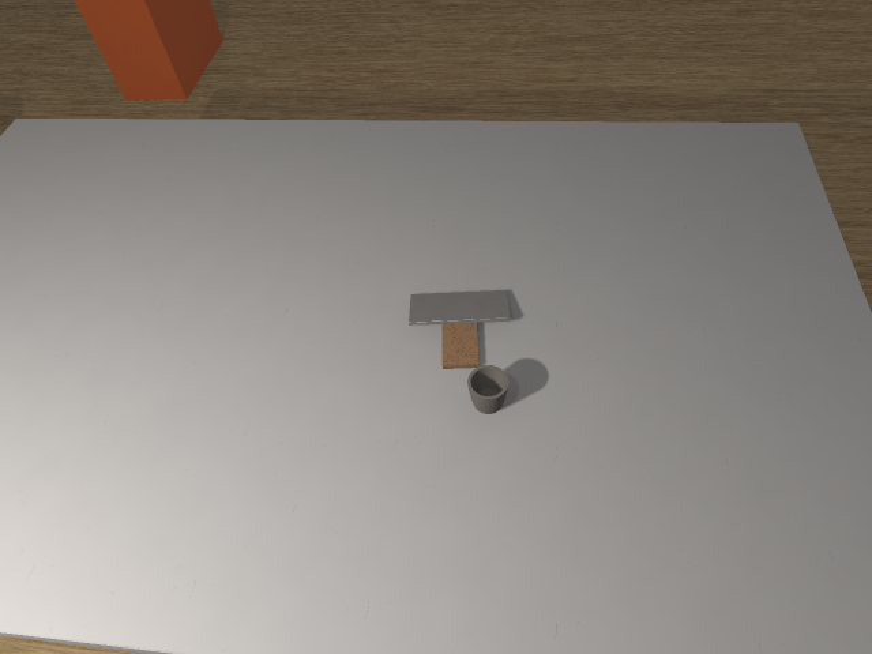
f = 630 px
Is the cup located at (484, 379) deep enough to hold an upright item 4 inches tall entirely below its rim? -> Nope.
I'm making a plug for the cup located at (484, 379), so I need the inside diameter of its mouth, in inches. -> 2
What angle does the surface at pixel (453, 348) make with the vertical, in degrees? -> 90
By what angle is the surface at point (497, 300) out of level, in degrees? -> 10
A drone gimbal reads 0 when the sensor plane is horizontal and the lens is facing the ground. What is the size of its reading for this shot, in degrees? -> 38
